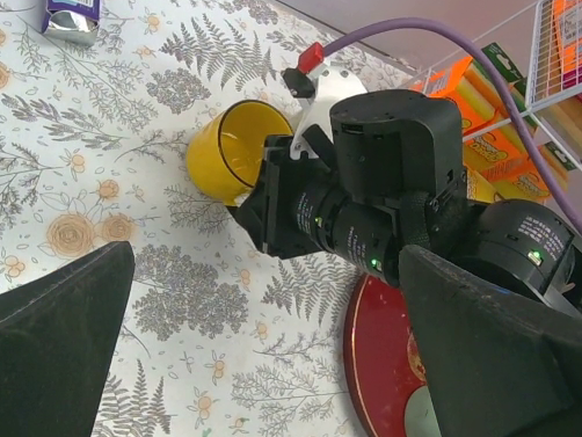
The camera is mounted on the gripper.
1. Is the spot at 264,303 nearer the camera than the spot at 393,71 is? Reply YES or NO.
YES.
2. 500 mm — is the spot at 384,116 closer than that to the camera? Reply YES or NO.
YES.
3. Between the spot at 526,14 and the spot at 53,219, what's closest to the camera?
The spot at 53,219.
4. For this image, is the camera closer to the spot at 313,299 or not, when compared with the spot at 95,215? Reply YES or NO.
NO.
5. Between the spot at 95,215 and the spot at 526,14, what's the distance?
552 mm.
